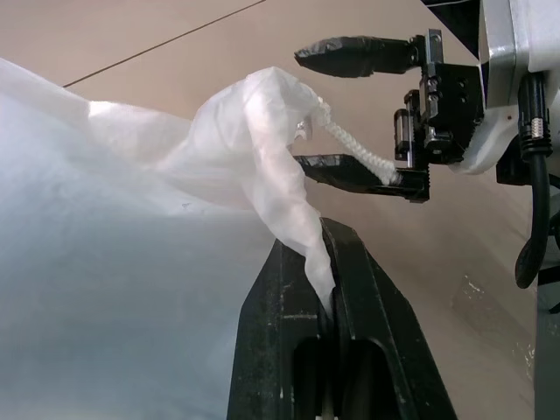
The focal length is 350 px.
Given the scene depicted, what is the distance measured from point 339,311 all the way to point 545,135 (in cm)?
11.7

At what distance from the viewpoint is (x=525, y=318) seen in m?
0.30

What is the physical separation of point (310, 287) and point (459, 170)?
6.29 inches

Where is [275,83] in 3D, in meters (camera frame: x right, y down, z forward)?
(-0.001, -0.028, 0.075)

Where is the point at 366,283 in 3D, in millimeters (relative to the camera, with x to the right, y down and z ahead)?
(16, 14, 65)

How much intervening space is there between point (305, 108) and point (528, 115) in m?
0.10

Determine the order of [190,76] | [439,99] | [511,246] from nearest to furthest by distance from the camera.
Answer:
[439,99], [190,76], [511,246]

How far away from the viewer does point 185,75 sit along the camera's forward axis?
0.24m

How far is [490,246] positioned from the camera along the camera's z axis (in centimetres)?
31.8

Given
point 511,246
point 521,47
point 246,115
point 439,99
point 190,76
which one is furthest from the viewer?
point 511,246

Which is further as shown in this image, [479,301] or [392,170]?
[479,301]

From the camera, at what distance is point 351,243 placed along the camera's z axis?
0.236 ft

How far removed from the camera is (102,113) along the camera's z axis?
0.580 feet

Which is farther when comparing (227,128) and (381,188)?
(381,188)

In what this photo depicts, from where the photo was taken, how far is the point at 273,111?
0.07m

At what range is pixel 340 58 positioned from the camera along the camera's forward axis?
0.667ft

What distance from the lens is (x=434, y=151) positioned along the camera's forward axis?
0.18 meters

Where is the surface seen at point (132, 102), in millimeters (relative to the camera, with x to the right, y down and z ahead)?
(-89, -66, 208)

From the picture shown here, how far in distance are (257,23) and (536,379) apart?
37.2 centimetres

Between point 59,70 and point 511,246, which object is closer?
point 59,70

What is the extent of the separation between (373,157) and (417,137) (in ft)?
0.10

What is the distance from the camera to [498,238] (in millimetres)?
329

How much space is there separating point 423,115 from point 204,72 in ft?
0.51
